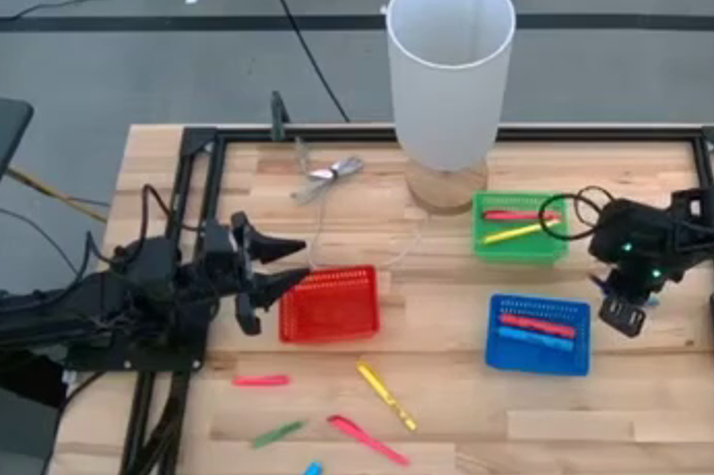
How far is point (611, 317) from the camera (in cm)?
80.8
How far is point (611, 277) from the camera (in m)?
0.863
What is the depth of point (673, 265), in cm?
78.1
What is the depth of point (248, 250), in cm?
91.7
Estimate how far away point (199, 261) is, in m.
0.877
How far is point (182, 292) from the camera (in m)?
0.862
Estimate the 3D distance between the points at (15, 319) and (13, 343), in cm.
8.1
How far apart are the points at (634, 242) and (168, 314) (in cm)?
63.8
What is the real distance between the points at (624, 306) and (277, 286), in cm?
45.3
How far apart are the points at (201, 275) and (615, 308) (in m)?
0.533
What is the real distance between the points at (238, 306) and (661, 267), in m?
0.526
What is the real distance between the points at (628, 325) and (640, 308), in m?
0.029
